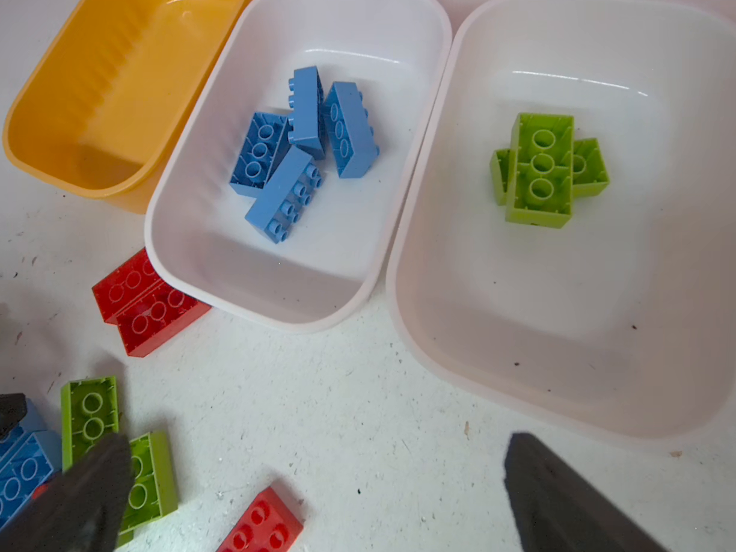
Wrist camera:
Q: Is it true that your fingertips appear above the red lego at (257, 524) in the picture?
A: Yep.
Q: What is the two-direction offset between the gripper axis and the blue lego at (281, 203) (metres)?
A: left by 0.020 / down by 0.031
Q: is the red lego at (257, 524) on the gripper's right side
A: Nope.
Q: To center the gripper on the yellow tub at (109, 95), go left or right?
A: left
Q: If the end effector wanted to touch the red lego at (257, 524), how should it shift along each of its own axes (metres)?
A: left by 0.031 / down by 0.167 / forward by 0.077
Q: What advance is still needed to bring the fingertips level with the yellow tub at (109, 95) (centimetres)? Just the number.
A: 36.0
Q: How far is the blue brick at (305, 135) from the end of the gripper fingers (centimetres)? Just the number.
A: 23.9
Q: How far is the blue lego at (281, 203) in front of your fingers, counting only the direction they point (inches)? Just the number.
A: 8.1
